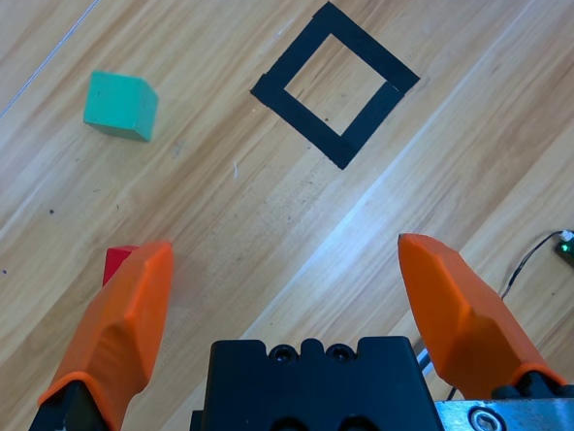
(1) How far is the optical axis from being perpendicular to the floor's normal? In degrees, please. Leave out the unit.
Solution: 87
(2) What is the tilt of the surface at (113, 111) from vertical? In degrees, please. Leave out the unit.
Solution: 89
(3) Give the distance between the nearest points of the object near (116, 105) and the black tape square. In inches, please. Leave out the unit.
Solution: 3
